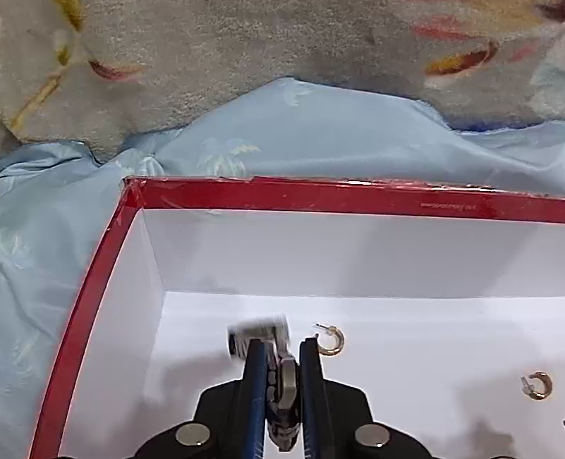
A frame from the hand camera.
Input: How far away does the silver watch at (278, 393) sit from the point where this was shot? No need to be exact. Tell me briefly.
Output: That's 0.11 m.
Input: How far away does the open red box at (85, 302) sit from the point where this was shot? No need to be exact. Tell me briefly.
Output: That's 0.16 m.
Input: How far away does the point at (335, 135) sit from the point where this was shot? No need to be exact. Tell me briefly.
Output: That's 0.28 m.
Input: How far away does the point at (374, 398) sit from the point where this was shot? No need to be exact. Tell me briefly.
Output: That's 0.22 m.
